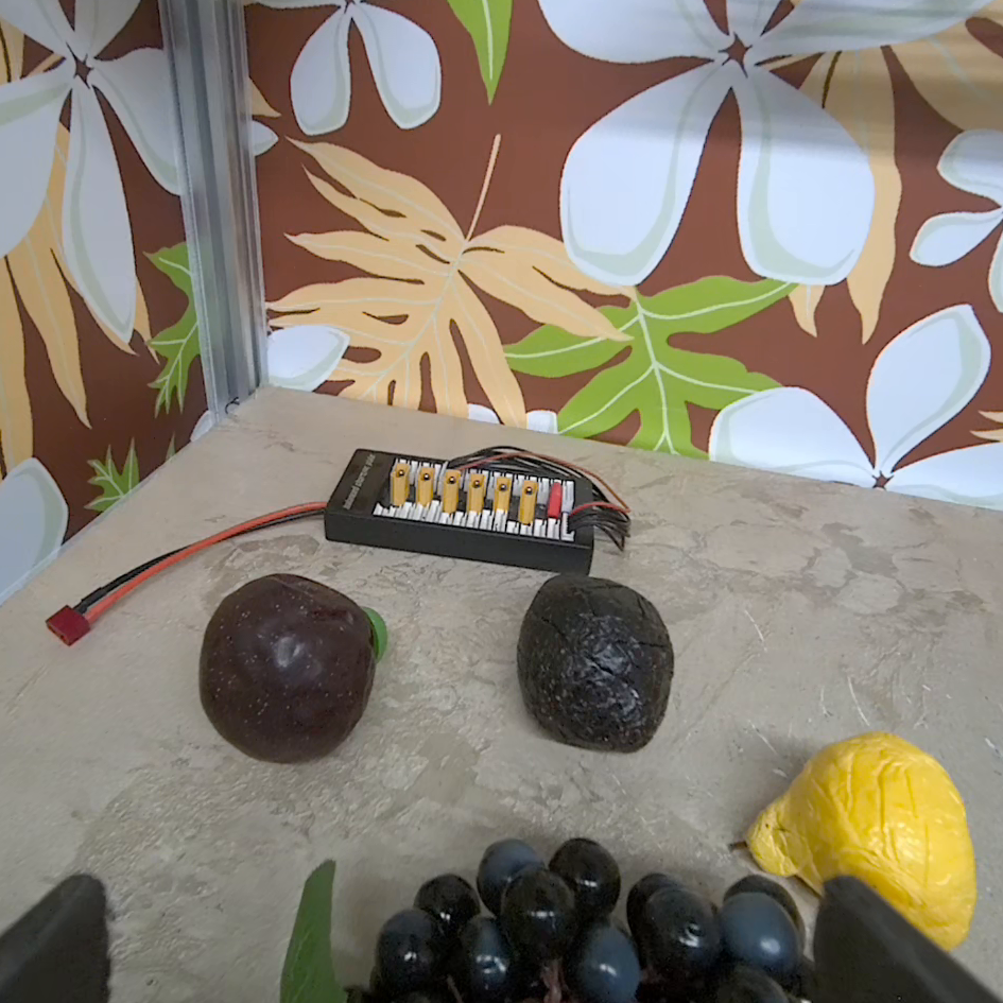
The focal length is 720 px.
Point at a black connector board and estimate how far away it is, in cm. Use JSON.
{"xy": [404, 503], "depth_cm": 37.7}
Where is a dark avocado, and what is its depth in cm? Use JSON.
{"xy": [595, 658], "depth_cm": 24.5}
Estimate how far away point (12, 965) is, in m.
0.076
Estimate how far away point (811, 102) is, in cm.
40.5
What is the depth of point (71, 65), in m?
0.375
